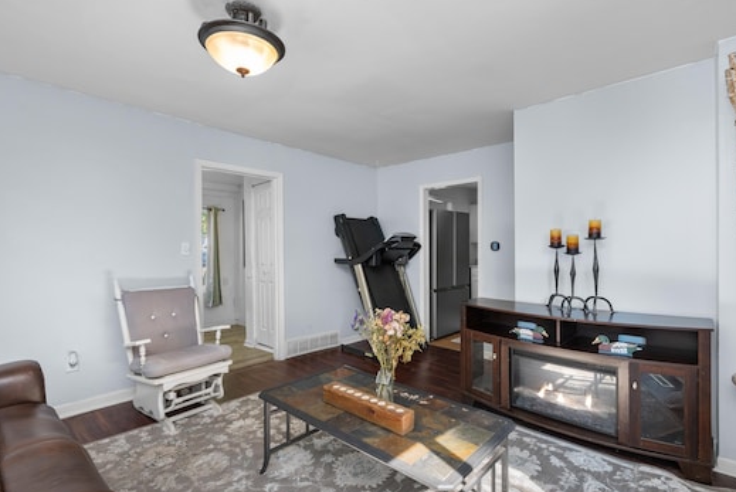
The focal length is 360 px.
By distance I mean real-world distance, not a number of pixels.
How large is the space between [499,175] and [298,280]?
2.74m

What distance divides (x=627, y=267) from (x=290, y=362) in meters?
3.41

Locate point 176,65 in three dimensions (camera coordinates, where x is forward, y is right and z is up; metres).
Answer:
(2.48, -1.28, 1.21)

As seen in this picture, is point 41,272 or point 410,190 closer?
point 41,272

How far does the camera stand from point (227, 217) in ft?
20.7

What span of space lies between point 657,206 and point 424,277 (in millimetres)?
2963

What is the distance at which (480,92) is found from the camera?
9.35 feet

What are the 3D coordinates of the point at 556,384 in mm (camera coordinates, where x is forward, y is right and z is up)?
(2363, 1259, -926)

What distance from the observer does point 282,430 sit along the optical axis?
250cm

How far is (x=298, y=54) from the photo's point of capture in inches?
91.1

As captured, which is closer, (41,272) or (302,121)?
(41,272)

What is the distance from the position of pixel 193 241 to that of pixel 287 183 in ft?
4.26

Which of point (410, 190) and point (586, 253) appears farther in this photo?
point (410, 190)

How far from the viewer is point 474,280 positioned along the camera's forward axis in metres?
5.93

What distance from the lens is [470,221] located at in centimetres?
622

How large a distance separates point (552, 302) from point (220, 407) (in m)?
2.76

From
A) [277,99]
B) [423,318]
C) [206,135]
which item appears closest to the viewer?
[277,99]

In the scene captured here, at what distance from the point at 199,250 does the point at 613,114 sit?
372cm

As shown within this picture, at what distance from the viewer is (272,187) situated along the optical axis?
14.3 feet

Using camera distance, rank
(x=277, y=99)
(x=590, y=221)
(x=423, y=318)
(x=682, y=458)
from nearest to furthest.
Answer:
(x=682, y=458)
(x=590, y=221)
(x=277, y=99)
(x=423, y=318)

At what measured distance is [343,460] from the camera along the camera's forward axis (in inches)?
84.6

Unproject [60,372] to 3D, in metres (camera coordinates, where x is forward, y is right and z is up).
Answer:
(2.85, -2.35, -0.97)

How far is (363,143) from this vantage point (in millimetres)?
4255
